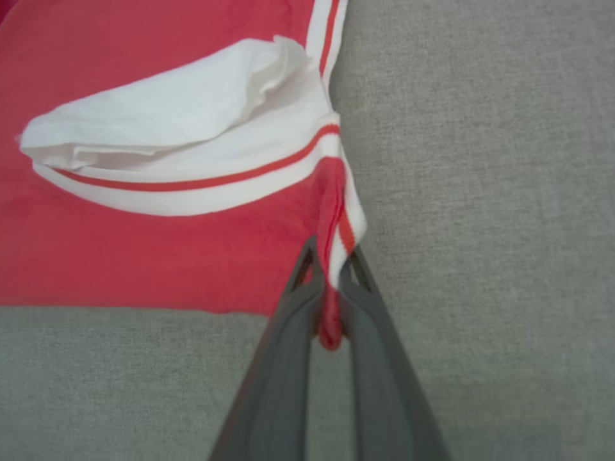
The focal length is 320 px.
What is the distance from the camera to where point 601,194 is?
0.373 ft

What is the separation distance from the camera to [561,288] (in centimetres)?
11.2

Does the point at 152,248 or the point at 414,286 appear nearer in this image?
the point at 414,286

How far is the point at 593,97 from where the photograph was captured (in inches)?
4.75

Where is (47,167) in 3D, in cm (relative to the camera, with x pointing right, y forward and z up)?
(-12.5, 15.6, 3.0)

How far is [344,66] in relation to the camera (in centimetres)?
14.8

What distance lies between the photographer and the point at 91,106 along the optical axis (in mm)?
144

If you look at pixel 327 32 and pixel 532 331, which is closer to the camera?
pixel 532 331

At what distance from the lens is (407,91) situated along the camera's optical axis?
13.9 centimetres

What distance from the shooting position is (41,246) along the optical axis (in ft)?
0.547

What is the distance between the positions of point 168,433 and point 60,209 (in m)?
0.123

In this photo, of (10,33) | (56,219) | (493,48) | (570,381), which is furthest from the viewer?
(10,33)

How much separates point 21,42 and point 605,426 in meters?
0.362

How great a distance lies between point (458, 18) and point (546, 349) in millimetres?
154

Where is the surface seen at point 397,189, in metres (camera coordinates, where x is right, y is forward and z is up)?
(0.039, 0.132, 0.018)

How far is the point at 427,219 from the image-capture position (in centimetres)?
12.7

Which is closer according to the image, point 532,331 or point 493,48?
point 532,331

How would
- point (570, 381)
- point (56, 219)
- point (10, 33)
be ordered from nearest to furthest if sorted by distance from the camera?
point (570, 381)
point (56, 219)
point (10, 33)

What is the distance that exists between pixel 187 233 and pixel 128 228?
32 mm

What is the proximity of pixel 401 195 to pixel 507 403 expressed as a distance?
0.091 metres

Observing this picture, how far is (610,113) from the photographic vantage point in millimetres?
118

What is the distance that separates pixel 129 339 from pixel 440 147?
16.9 cm

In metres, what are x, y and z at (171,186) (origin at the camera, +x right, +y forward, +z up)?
(-0.061, 0.145, 0.020)
